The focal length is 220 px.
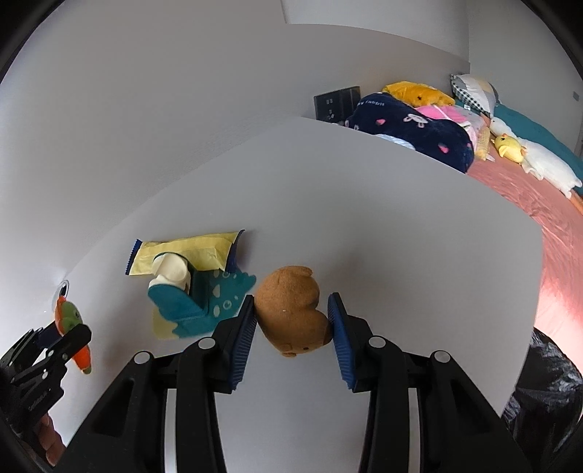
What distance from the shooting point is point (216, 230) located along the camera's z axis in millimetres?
233

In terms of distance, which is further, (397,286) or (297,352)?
(397,286)

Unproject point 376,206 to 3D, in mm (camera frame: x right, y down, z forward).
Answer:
(88, -41, 221)

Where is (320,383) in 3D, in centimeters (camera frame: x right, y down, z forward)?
(1.8, 9.2, 12.7)

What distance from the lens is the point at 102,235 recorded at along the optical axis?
0.884ft

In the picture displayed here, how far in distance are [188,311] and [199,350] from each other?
0.355 ft

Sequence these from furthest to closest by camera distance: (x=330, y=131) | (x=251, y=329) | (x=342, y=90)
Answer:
(x=342, y=90), (x=330, y=131), (x=251, y=329)

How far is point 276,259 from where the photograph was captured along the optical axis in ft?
0.648

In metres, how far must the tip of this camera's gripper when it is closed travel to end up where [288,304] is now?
0.030

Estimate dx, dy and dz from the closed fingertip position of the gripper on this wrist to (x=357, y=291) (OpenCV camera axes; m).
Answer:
(0.049, -0.001, 0.037)

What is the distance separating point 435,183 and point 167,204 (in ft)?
1.210

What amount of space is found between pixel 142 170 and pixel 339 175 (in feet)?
0.964

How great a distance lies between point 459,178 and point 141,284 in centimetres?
41.6

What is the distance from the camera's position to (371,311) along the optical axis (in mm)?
154

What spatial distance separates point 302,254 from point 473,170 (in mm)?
457

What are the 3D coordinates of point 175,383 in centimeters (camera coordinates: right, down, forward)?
(-4.3, 5.1, 6.2)

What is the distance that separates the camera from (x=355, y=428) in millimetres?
103

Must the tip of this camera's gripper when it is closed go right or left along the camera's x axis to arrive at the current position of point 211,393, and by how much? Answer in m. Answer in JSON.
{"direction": "left", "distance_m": 0.027}

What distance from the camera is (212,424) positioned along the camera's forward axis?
0.140 feet

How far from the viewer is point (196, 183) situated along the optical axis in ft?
1.011

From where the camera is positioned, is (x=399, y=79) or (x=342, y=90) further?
(x=399, y=79)

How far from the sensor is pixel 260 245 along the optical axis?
0.689 feet

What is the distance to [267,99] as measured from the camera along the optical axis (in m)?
0.352

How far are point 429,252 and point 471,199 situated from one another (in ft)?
0.394

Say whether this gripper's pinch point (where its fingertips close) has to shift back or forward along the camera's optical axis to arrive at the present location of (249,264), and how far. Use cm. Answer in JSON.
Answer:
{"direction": "forward", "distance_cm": 6.9}

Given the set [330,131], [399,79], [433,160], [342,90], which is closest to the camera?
[433,160]

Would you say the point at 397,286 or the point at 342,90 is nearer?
the point at 397,286
